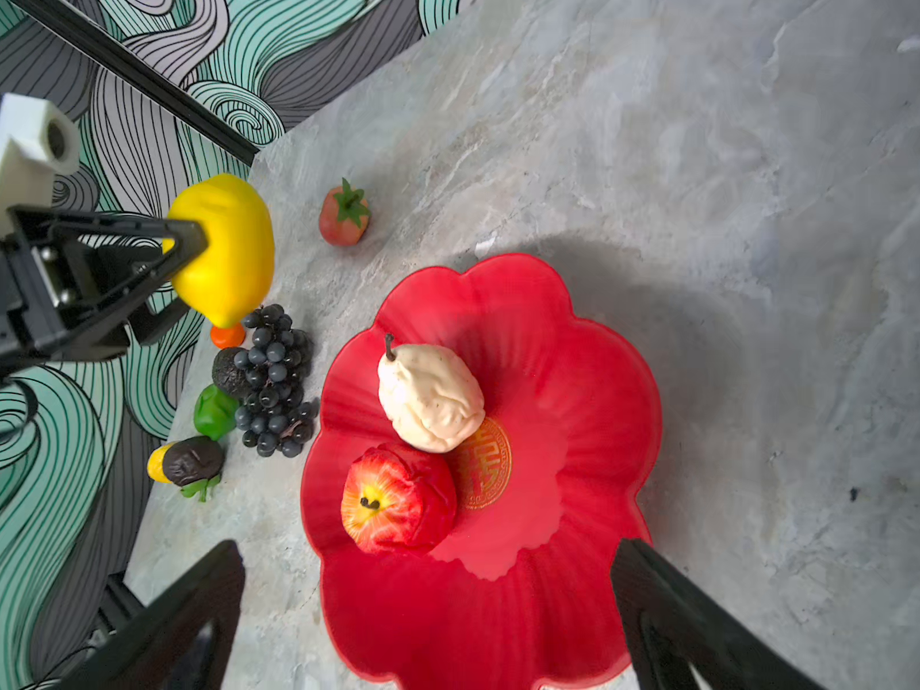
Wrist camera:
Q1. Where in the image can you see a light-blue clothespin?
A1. I'd need a view that shows the light-blue clothespin, and this one doesn't.

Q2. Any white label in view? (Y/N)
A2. N

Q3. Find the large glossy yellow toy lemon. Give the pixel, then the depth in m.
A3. <229, 245>, 0.227 metres

